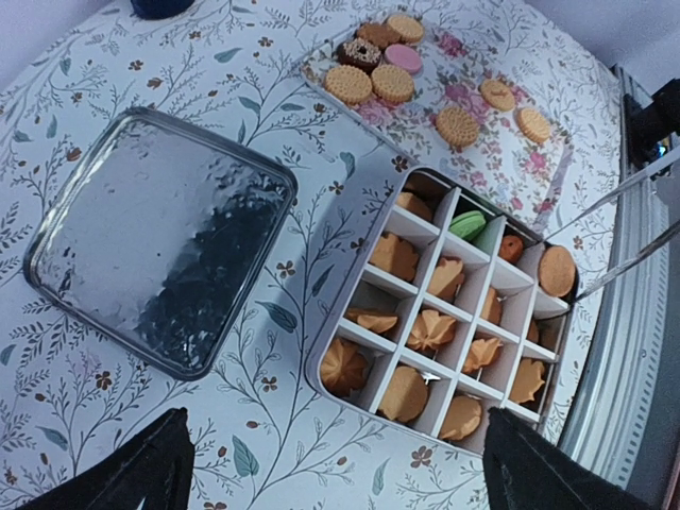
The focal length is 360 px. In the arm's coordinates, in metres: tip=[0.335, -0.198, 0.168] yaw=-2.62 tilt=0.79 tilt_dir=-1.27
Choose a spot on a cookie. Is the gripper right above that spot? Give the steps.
Cookie: at (345, 82)
Where the gripper would land: (291, 392)
Error right in the image ≈ 0.041 m
Error up in the image ≈ 0.278 m
Image right, in the arm's axes = (cos(yaw), sin(yaw)) = (cos(-2.62), sin(-2.62)) = (-0.867, -0.498)
Image up, in the arm's axes = (-sin(yaw), cos(yaw)) = (0.498, -0.867)
Move = error right · image right + error up · image up = 0.041 · (-0.867, -0.498) + 0.278 · (0.498, -0.867) = (0.103, -0.261) m
New position = tip + move = (0.335, -0.198) + (0.103, -0.261) = (0.438, -0.459) m
Length of the move = √(0.103² + (-0.261)²) = 0.281 m
Lined up (within 0.02 m)? 0.281 ≥ 0.02, so no
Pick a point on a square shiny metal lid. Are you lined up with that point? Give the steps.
Square shiny metal lid: at (152, 244)
Where the gripper would land: (291, 392)
Error right in the image ≈ -0.112 m
Error up in the image ≈ 0.105 m
Image right, in the arm's axes = (cos(yaw), sin(yaw)) = (cos(-2.62), sin(-2.62)) = (-0.867, -0.498)
Image up, in the arm's axes = (-sin(yaw), cos(yaw)) = (0.498, -0.867)
Move = error right · image right + error up · image up = -0.112 · (-0.867, -0.498) + 0.105 · (0.498, -0.867) = (0.149, -0.035) m
New position = tip + move = (0.335, -0.198) + (0.149, -0.035) = (0.484, -0.233) m
Length of the move = √(0.149² + (-0.035)²) = 0.153 m
Lined up (within 0.02 m)? 0.153 ≥ 0.02, so no
